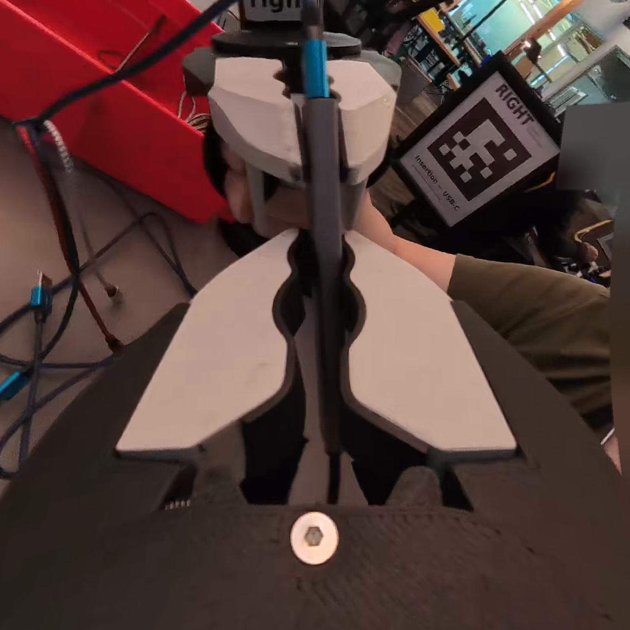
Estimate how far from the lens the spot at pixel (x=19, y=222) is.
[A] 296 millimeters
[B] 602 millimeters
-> A
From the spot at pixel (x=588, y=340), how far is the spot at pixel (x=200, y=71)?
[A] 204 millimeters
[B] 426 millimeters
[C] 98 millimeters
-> B
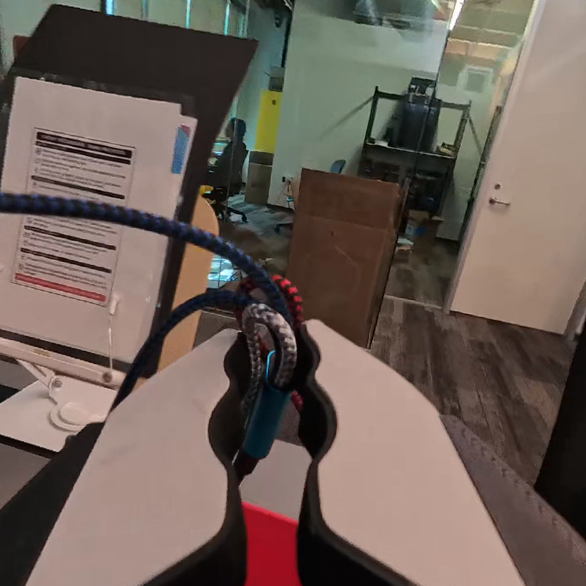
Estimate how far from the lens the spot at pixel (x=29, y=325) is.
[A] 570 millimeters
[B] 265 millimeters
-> A
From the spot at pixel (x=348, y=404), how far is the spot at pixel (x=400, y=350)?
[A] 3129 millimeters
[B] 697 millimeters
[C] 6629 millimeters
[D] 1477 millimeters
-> A
